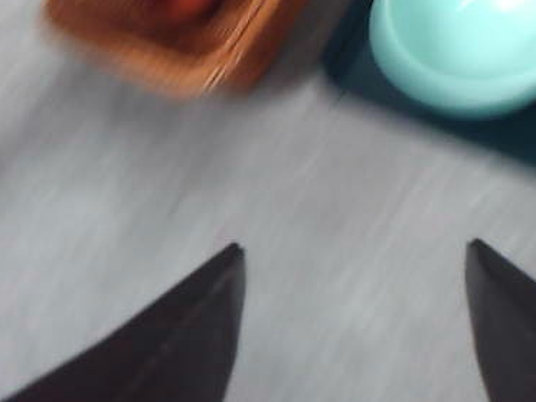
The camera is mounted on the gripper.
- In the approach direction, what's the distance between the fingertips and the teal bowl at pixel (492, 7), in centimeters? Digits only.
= 29.0
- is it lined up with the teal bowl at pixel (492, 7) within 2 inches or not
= No.
